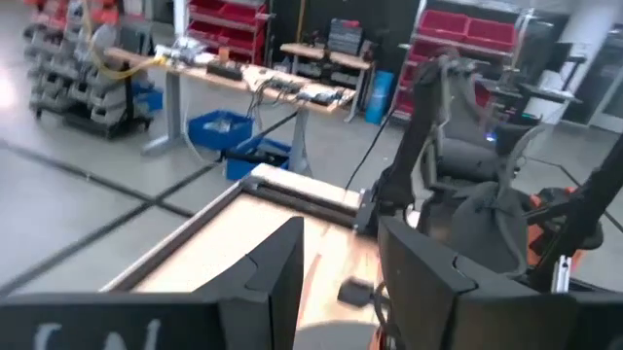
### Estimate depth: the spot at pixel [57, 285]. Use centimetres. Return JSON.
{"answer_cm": 144.4}

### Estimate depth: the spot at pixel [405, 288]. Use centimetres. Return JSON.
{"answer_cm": 8.3}

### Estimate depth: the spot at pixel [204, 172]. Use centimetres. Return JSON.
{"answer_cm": 259.1}

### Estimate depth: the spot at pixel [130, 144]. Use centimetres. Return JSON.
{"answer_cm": 278.1}

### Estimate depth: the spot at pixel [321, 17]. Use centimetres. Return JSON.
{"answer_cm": 466.5}

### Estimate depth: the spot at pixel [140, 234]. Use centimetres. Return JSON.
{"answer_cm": 183.3}

